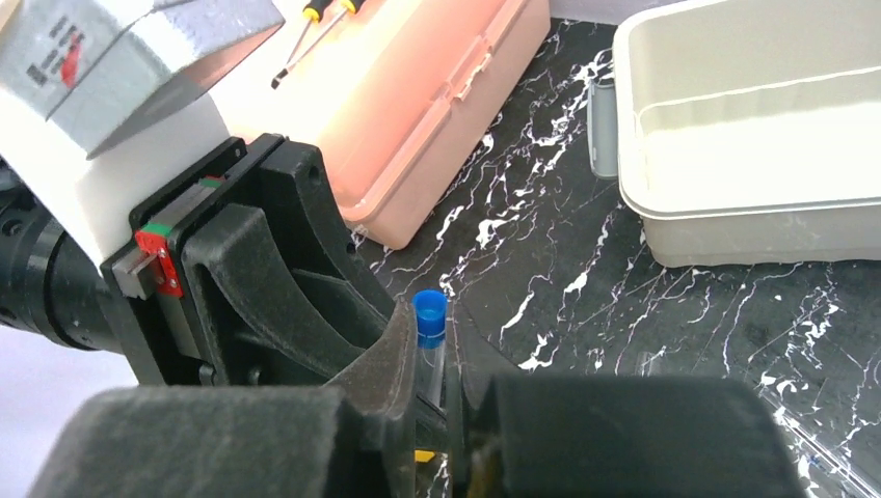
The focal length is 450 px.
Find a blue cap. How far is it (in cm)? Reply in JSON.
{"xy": [429, 300], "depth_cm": 14.7}
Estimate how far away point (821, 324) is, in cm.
36.5
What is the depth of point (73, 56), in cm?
9.1
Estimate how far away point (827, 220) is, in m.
0.305
